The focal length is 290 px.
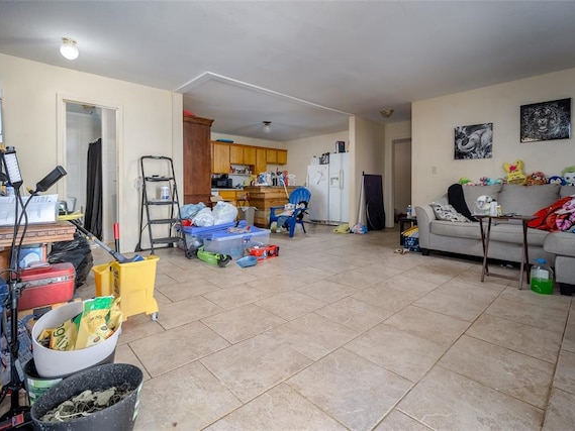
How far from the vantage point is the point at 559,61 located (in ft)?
11.1

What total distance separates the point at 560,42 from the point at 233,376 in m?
4.27

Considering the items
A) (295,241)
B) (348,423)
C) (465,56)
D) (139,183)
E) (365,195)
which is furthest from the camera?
(365,195)

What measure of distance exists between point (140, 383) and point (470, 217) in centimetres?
428

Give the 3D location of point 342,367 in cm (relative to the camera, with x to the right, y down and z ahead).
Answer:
(28, 77, 147)

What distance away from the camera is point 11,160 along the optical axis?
3.60 feet

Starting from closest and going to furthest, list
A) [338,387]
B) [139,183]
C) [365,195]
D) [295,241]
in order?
[338,387]
[139,183]
[295,241]
[365,195]

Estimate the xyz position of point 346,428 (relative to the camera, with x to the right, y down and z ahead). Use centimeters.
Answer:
(22, 80, 109)

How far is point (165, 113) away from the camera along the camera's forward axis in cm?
440

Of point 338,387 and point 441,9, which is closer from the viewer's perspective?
point 338,387

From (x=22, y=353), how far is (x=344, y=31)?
129 inches

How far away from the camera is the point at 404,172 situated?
26.9 feet

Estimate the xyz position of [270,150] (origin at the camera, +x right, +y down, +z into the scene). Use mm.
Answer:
(-504, -1903, 8557)

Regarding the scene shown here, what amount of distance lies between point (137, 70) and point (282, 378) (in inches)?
153

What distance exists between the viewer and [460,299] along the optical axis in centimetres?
239

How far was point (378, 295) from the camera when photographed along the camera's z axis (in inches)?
97.4

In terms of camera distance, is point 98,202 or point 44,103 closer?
point 44,103

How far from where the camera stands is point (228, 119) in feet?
20.7

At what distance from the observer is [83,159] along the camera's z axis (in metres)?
5.37

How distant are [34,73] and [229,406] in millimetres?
4259

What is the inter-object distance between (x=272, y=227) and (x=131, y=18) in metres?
4.25

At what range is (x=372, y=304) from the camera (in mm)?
2278

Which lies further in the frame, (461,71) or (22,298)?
(461,71)
